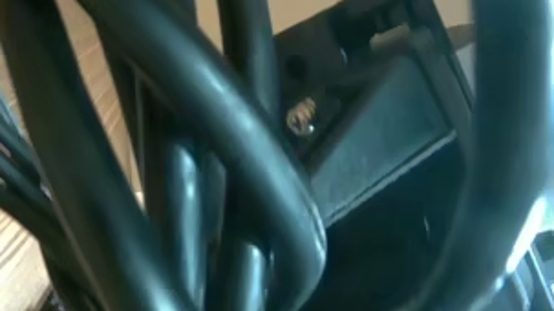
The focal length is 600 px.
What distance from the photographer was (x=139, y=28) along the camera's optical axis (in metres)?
0.053

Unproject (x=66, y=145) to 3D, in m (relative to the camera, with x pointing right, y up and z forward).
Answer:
(-0.020, 0.001, 0.054)

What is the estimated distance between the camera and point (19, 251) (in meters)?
0.531

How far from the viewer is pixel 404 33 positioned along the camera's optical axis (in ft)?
0.475

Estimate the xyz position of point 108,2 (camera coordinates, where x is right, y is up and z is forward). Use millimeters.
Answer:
(-15, 14, 52)

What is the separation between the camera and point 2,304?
49.8cm

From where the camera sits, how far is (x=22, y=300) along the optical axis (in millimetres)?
545

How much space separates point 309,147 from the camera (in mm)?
123

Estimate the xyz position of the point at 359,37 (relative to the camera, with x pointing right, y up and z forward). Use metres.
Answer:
(0.021, 0.031, 0.157)

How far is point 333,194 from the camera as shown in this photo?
0.115m

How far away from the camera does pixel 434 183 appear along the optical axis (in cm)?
14.1

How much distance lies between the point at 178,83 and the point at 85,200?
0.046 feet

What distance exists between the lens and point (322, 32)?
16.3 cm
